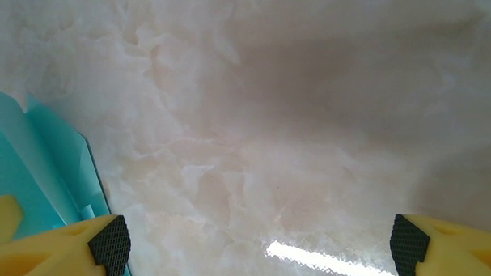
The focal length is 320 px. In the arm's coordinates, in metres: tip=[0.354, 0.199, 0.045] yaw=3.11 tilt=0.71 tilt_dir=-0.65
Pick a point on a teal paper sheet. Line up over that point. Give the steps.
Teal paper sheet: pixel (47, 165)
Going straight down, the gripper lands at: (312, 197)
Gap right in the picture ≈ -0.210 m
Gap up in the picture ≈ -0.015 m (as if seen from straight overhead; perspective puts the point's pixel above the landing spot)
Picture right, in the arm's axes = (cos(yaw), sin(yaw)) = (cos(3.11), sin(3.11)) = (-1.000, 0.032)
Picture up, in the arm's axes = (-sin(yaw), cos(yaw)) = (-0.032, -1.000)
Move = gap right × picture right + gap up × picture up = -0.210 × (-1.000, 0.032) + (-0.015) × (-0.032, -1.000) = (0.210, 0.008) m
Target = tip + move = (0.354, 0.199) + (0.210, 0.008) = (0.564, 0.207) m
Length of the move = √(0.210² + 0.008²) = 0.210 m
Lined up to begin with (within 0.02 m)? 0.210 ≥ 0.02, so no
